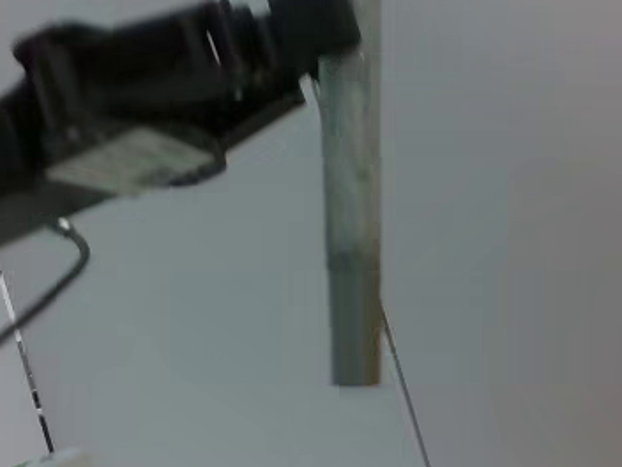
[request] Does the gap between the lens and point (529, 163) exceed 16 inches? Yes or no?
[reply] yes
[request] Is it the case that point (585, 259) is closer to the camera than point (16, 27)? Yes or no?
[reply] yes
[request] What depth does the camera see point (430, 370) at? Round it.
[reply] roughly 25 inches
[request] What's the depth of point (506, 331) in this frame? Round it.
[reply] roughly 23 inches
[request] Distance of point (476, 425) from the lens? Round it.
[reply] roughly 24 inches
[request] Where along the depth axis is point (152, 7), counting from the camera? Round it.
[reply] roughly 29 inches
